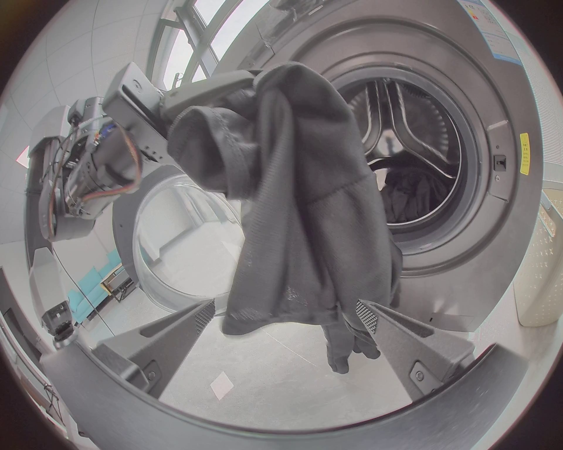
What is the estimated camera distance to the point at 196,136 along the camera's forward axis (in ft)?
0.24

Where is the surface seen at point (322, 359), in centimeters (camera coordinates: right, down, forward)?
(12.6, 42.0, 36.6)

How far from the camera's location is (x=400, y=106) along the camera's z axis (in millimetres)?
283

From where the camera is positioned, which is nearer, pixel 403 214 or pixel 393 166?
pixel 403 214

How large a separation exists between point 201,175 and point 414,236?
340 mm

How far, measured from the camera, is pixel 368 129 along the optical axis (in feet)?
1.23

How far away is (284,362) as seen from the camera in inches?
15.67

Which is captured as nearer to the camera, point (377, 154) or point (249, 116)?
point (249, 116)

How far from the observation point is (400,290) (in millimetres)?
289

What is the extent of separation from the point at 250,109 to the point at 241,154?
0.126 feet

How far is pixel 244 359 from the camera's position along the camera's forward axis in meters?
0.45

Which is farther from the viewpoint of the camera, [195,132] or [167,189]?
[167,189]

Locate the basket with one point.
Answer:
(543, 263)

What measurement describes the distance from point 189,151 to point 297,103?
7.2 centimetres

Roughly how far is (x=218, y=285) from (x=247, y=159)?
34.6 cm

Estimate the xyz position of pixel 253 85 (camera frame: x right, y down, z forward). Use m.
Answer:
(-0.020, -0.099, 0.084)

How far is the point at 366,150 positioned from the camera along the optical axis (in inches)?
16.53

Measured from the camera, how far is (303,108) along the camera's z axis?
3.09 inches
